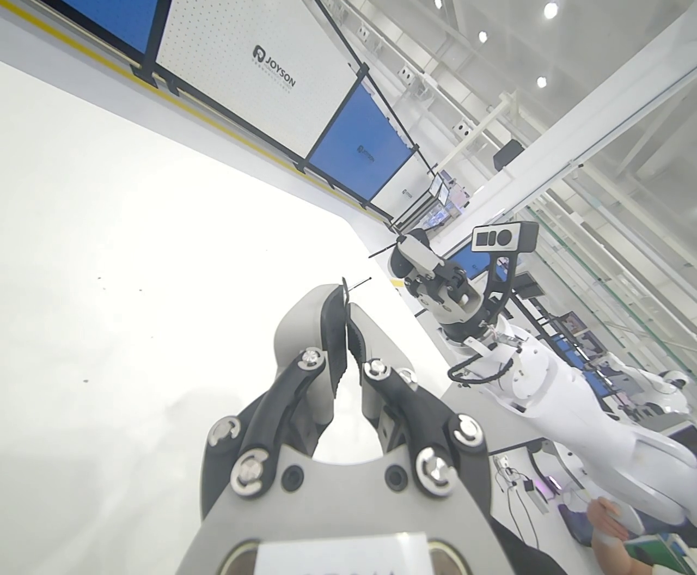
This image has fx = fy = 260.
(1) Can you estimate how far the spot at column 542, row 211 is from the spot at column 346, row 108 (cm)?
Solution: 387.4 centimetres
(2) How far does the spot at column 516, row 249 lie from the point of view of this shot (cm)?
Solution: 27.2 centimetres
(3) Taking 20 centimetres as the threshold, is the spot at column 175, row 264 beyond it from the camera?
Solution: Yes
